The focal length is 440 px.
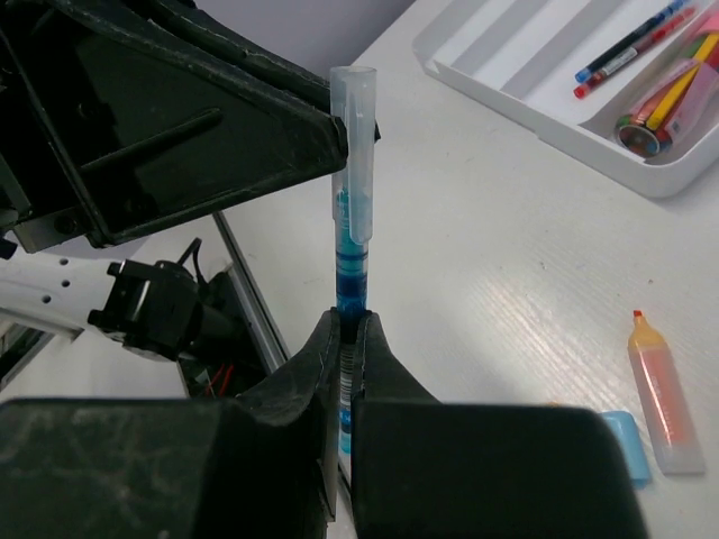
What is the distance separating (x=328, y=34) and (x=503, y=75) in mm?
296

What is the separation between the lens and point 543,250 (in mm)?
365

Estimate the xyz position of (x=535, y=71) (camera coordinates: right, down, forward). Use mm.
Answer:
(163, -192, 430)

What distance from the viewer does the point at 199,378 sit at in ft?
1.668

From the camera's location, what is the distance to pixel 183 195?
131 mm

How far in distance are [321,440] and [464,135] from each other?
445 millimetres

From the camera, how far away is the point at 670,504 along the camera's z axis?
0.258 m

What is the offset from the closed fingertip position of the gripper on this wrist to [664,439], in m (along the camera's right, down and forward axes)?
(0.186, 0.087, 0.117)

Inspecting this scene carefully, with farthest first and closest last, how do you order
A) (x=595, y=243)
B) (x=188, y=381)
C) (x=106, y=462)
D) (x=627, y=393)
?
(x=188, y=381)
(x=595, y=243)
(x=627, y=393)
(x=106, y=462)

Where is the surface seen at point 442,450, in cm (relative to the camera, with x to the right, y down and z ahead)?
(0.5, 1.3, 3.2)

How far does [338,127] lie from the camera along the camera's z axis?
0.354 ft

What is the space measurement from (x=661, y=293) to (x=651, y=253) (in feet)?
0.106

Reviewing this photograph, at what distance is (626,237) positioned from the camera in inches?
13.18

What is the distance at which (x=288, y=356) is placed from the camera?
18.20 inches

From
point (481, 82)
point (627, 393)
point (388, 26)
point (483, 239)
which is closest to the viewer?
point (627, 393)

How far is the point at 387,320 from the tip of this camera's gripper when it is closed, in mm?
270

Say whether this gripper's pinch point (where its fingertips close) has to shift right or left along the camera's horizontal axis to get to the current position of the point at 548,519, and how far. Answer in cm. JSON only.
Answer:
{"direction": "right", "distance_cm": 1.8}

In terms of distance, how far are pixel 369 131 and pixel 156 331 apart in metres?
0.351

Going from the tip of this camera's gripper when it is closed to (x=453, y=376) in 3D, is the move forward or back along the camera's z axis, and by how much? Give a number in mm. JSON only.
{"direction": "forward", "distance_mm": 210}

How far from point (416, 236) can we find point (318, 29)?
1.247ft

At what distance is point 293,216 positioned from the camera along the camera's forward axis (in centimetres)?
55.3

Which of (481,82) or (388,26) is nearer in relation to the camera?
(481,82)

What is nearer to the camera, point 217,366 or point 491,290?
point 491,290

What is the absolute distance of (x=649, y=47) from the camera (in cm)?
38.8

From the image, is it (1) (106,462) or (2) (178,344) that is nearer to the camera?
(1) (106,462)

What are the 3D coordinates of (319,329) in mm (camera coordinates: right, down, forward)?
(-14, 18, 124)
